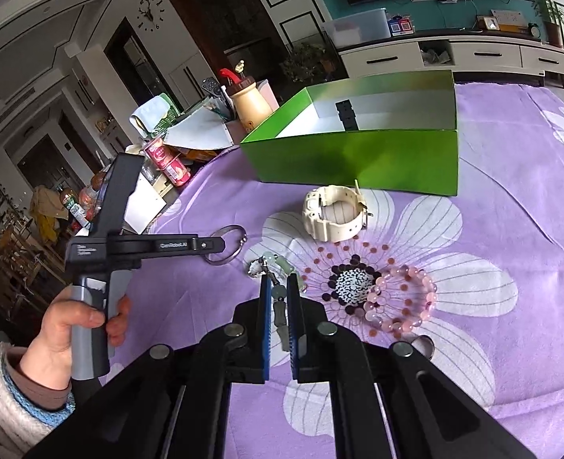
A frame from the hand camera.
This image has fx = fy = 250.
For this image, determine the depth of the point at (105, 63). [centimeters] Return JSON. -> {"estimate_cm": 240.2}
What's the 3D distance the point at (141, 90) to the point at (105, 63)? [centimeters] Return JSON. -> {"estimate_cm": 87.4}
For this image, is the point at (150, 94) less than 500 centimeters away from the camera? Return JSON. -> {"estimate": true}
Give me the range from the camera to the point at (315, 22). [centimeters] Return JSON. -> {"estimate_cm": 148.4}
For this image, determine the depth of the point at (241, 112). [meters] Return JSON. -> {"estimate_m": 0.449}
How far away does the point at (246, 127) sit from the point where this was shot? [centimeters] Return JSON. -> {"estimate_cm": 47.2}
